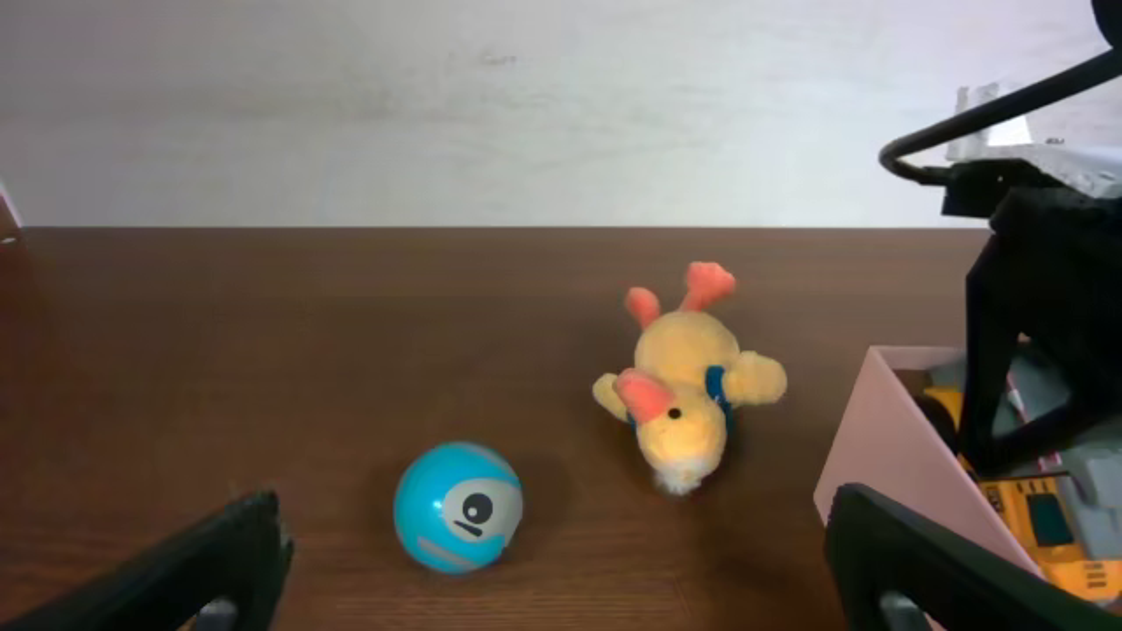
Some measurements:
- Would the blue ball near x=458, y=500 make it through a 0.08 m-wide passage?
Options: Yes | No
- Yes
